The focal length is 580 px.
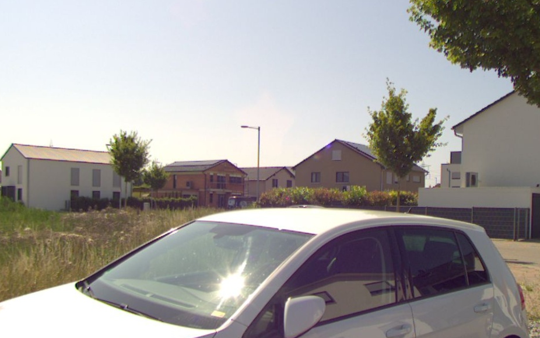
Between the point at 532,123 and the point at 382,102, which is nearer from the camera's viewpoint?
the point at 382,102

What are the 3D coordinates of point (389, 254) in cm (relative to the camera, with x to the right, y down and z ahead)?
(68, 47, 329)

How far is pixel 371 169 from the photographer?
231 ft

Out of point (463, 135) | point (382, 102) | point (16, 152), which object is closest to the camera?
point (382, 102)

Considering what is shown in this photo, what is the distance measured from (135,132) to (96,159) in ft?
134

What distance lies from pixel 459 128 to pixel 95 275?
1269 inches

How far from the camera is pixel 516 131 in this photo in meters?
31.1

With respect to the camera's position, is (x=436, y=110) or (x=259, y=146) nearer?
(x=436, y=110)

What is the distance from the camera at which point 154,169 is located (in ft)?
218

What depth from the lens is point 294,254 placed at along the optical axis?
9.07 feet

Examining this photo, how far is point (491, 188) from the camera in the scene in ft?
94.5

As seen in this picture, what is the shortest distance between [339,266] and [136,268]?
5.78 ft

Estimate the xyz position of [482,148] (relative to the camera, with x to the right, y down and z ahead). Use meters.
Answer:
(11.82, -1.06, 32.37)

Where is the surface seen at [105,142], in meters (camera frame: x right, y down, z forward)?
(-9.88, -1.48, 34.95)

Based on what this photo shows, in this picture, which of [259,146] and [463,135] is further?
[259,146]

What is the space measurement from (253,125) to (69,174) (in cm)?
4072

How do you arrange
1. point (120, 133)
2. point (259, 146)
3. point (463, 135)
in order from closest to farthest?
point (463, 135)
point (120, 133)
point (259, 146)

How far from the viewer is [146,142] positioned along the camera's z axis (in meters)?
35.5

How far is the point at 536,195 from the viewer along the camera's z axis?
1110 inches

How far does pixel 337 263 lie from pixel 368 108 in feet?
54.9

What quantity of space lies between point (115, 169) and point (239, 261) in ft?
107

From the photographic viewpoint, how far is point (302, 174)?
252 ft

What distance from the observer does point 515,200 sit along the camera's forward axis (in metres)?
28.0
